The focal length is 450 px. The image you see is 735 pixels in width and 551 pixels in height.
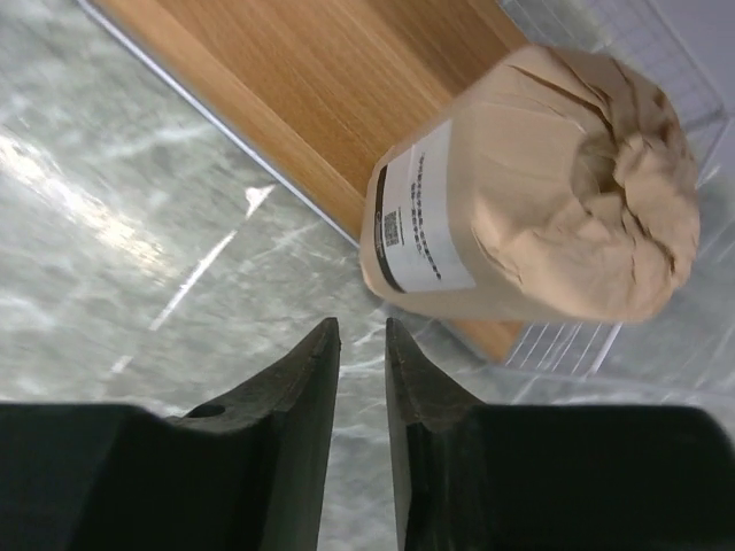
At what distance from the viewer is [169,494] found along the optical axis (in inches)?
1.75

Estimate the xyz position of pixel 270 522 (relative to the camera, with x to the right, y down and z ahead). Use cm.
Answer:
(-1.7, 4.0, 7.1)

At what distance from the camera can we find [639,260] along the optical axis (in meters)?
0.150

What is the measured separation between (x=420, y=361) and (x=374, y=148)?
17.6cm

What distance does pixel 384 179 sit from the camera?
210 millimetres

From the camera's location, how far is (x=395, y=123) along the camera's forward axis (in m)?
0.260

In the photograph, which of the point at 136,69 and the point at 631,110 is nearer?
the point at 631,110

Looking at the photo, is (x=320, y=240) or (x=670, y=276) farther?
(x=320, y=240)

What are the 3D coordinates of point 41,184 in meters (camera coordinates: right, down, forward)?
(-0.152, -0.040, 0.203)

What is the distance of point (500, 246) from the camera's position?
0.460 ft

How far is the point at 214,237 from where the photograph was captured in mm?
229

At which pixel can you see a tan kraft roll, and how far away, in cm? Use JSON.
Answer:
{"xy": [540, 195], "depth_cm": 14.2}

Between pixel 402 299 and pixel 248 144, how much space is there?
114 millimetres

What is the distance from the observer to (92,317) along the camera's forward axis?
0.676 ft

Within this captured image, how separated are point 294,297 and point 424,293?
3.18 inches

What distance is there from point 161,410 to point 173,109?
5.87 inches

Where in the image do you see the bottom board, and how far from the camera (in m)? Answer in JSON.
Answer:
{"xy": [323, 103], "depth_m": 0.244}

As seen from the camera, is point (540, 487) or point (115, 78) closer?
point (540, 487)

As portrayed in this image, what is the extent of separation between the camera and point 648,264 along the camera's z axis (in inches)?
5.97
